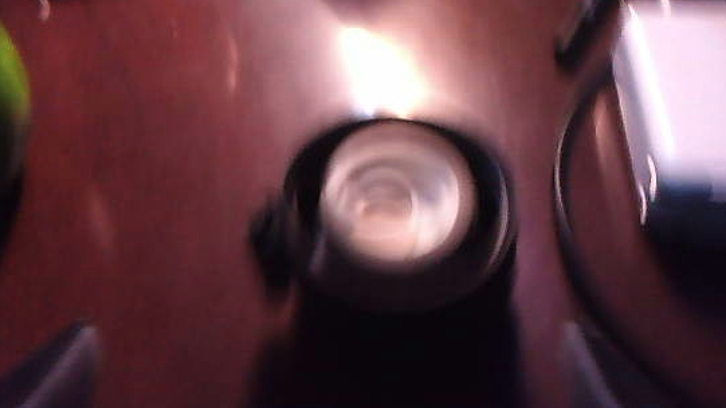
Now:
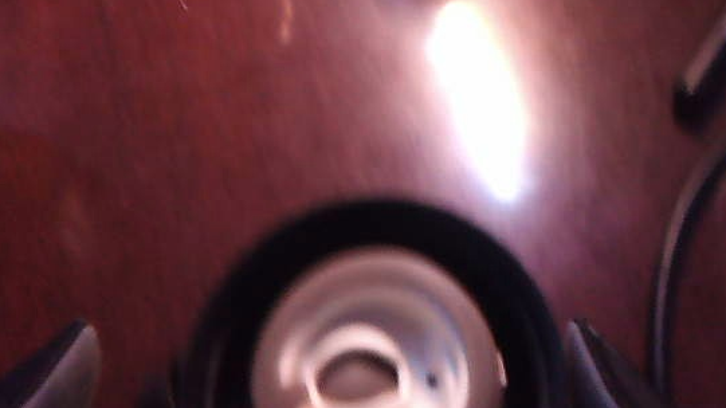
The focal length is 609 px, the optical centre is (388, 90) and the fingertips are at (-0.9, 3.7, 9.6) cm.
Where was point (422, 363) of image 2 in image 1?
[424, 190]
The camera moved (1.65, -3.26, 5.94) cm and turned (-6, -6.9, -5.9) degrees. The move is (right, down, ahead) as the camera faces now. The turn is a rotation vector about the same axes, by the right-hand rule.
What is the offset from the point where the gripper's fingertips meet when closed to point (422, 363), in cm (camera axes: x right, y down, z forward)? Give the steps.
Match in image 1: (424, 190)
Lens distortion: small
Without the rotation = (424, 190) rotated by (6, 6.9, 5.9) degrees = (490, 133)
Shift in y = 133 - 363 = -230 px
Pixels from centre = 133 - 90 = 43 px
Depth = (focal length × move down - pixels from centre × move ahead) / shift = (609 × (-3.26) - 43 × 5.94) / (-230) = (-1985.34 - 255.42) / (-230) = -2240.76 / (-230) = 9.7 cm
Right of the camera = (x - centre x) × depth / focal length = (422 - 388) × 9.7 / 609 = 0.5 cm
Down from the camera = (y - centre y) × depth / focal length = (363 - 90) × 9.7 / 609 = 4.3 cm
Offset = (right, down, depth) - fingertips = (0.5, 4.3, 9.7) - (-0.9, 3.7, 9.6) = (1.4, 0.6, 0.1) cm
Is that point where the fingertips would close? yes
